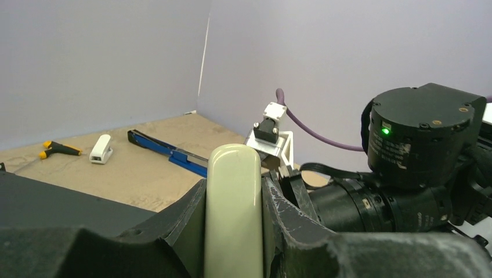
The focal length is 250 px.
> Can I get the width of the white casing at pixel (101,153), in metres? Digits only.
0.040
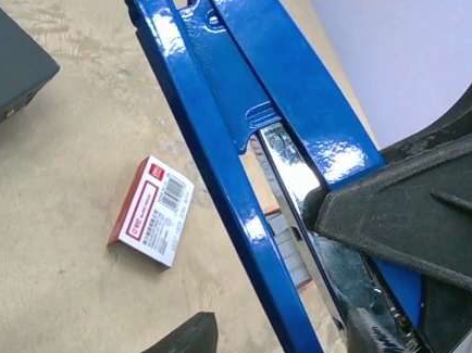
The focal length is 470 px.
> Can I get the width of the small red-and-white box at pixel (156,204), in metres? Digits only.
0.039
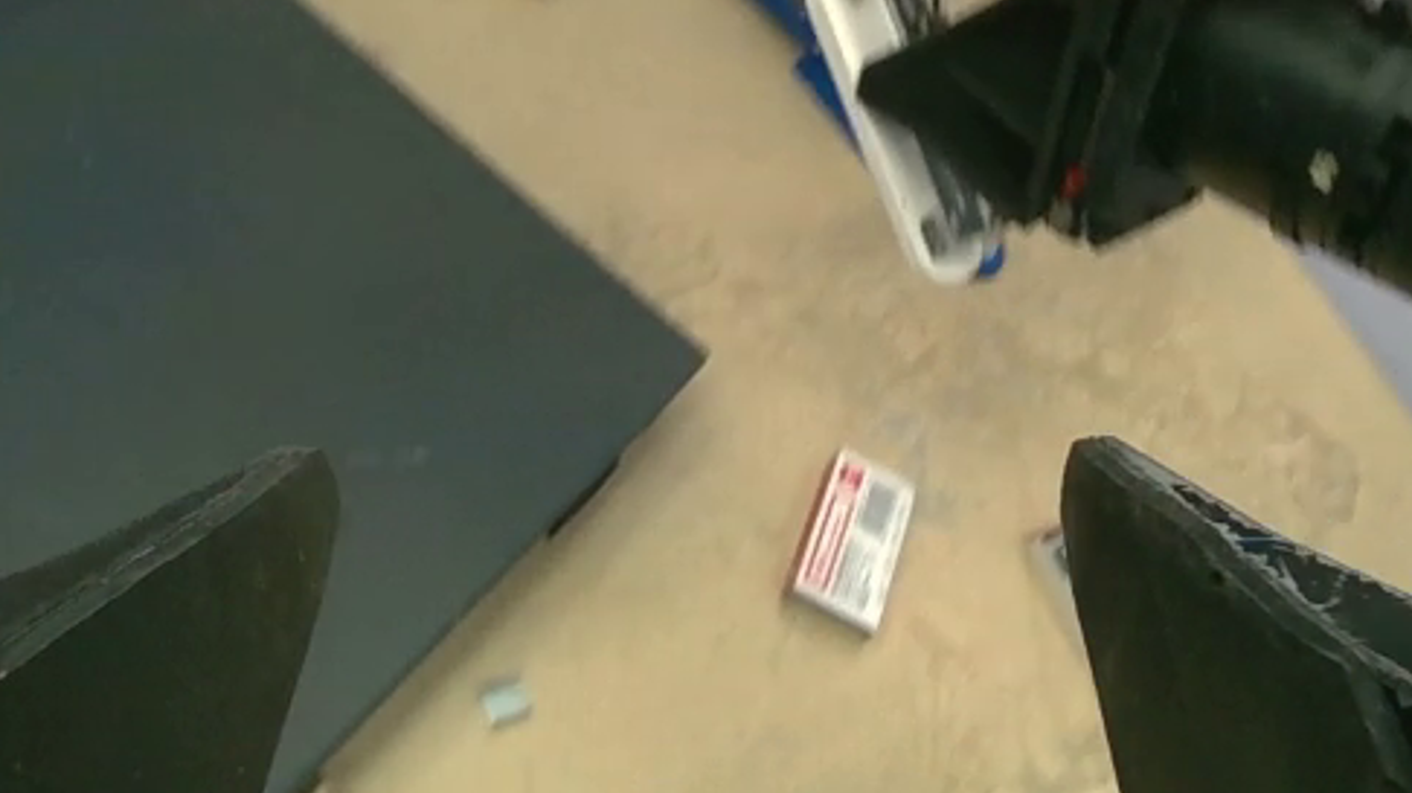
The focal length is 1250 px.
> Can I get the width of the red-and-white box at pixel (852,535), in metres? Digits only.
0.041
